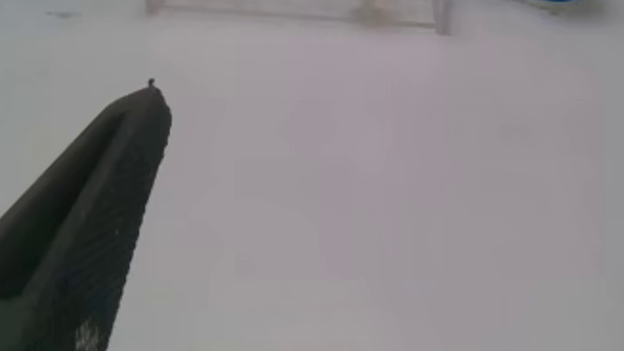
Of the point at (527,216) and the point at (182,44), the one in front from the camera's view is the point at (527,216).
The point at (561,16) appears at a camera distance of 50 cm.
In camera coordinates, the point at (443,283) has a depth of 30 cm.
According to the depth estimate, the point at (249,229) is 33 cm from the camera.
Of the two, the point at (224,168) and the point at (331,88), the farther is the point at (331,88).
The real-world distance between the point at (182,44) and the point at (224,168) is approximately 14 cm.
